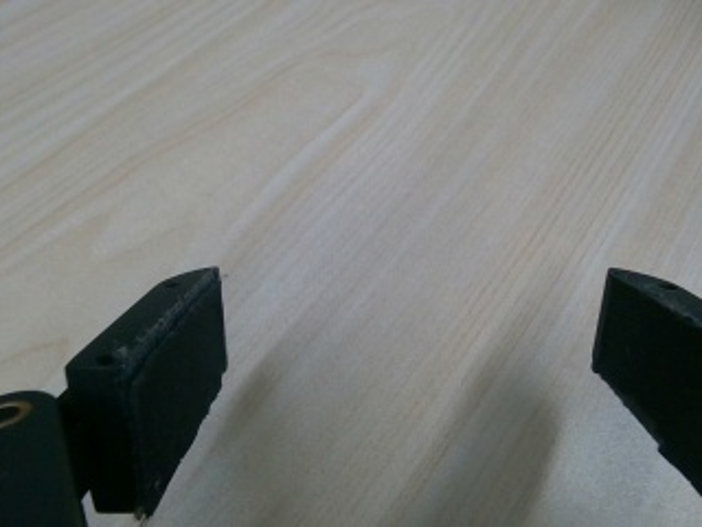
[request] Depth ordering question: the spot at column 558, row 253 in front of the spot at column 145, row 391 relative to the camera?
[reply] No.
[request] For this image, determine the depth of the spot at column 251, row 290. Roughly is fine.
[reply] 5 in.
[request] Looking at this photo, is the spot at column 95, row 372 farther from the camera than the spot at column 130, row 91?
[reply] No.
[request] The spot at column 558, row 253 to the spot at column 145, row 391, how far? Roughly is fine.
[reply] 4 in.
